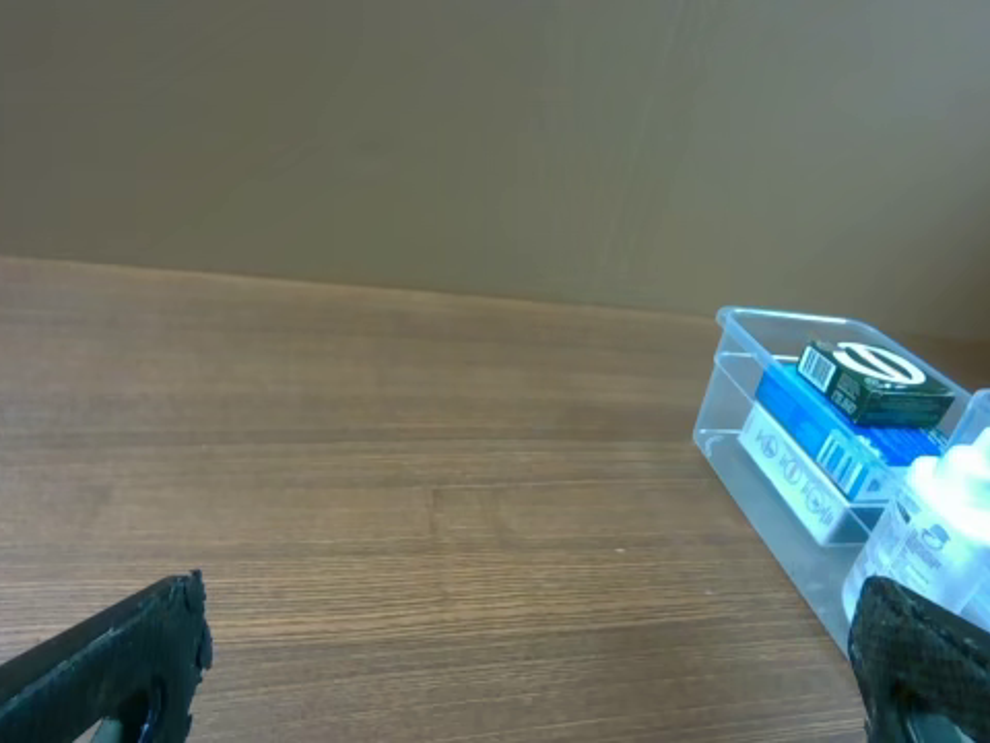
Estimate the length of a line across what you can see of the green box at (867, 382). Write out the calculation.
Actual size ≈ 8.7 cm
Edge pixels: (809, 343), (932, 426)
Size in pixels = √((932 - 809)² + (426 - 343)²) = 148 px
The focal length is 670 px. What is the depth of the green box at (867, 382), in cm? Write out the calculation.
Depth = focal length · actual size / size in pixels = 670 · 8.7 / 148 = 39.4 cm
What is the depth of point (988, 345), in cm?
82.2
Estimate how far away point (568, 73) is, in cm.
54.8
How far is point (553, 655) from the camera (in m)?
0.301
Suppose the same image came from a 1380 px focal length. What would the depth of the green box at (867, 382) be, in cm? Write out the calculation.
Depth = focal length · actual size / size in pixels = 1380 · 8.7 / 148 = 81.1 cm
